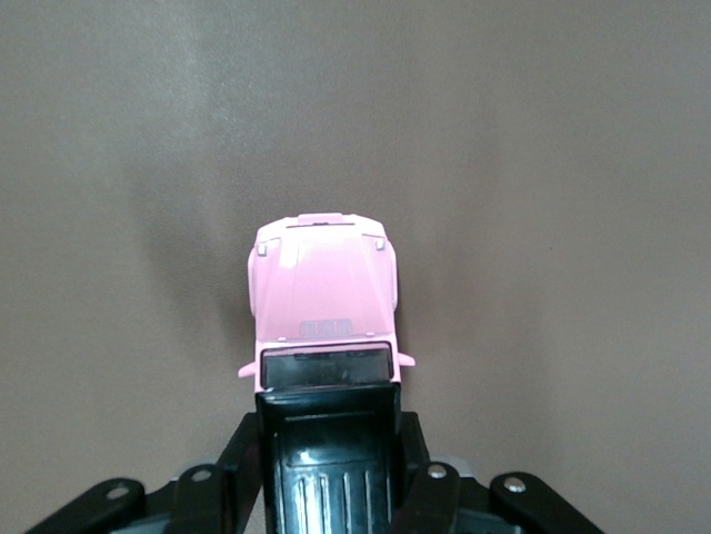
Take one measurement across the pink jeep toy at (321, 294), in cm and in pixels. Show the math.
Actual size ≈ 5.8 cm
Edges: (316, 213), (327, 385)
Apparent size = √((327 - 316)² + (385 - 213)²) = 172 px
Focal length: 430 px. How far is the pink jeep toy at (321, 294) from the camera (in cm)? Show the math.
Depth = focal length × actual size / apparent size = 430 × 5.8 / 172 = 14.5 cm
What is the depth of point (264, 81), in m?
0.165
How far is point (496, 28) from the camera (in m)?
0.172
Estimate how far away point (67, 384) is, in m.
0.167
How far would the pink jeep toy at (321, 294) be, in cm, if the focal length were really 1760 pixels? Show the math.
Depth = focal length × actual size / apparent size = 1760 × 5.8 / 172 = 59.3 cm
